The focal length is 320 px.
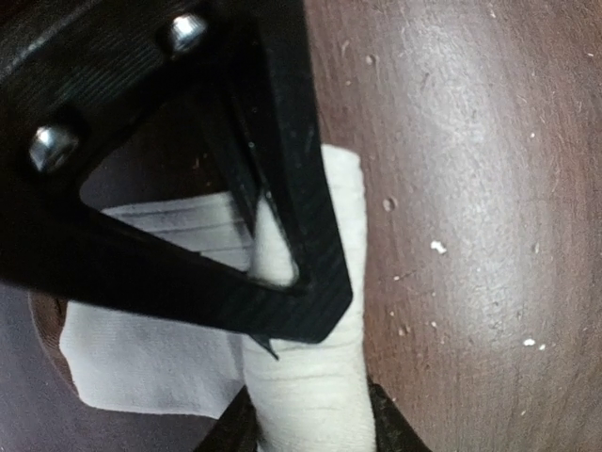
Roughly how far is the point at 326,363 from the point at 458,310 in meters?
0.045

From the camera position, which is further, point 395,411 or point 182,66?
point 395,411

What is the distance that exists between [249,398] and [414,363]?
0.051 m

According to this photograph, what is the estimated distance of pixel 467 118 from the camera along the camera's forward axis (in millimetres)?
81

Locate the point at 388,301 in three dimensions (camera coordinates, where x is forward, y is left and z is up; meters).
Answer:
(0.090, -0.023, -0.019)

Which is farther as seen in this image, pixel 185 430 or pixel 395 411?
pixel 185 430

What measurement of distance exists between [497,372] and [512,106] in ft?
0.286

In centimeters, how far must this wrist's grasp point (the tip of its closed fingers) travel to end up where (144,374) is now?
6.3

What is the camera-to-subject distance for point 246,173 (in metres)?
0.070

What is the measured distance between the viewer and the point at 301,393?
0.070 meters

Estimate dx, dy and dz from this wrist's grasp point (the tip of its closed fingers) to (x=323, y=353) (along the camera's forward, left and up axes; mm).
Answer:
(-22, -2, 25)

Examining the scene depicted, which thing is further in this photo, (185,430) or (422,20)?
(185,430)

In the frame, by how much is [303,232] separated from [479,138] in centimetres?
6.3

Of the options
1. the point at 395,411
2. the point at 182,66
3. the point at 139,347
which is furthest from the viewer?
the point at 139,347

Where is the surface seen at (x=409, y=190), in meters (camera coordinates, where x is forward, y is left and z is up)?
(0.086, -0.028, 0.013)

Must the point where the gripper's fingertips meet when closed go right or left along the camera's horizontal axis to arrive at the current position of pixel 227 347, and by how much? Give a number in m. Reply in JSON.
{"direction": "left", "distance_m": 0.027}

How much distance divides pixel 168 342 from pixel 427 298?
8.5 centimetres

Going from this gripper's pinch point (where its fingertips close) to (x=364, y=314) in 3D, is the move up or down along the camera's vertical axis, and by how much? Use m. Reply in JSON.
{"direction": "up", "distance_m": 0.030}

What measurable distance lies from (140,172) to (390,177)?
79mm

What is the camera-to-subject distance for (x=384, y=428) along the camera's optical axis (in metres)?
0.068

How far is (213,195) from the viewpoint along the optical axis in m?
0.091

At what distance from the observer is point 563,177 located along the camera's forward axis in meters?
0.079

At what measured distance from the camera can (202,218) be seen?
0.092m

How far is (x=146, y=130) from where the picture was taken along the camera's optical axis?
0.091 m

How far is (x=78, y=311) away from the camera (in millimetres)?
99

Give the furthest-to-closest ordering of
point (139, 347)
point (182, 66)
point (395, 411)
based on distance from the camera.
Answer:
point (139, 347), point (395, 411), point (182, 66)

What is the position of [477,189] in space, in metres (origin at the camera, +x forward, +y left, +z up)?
(0.083, -0.049, 0.013)
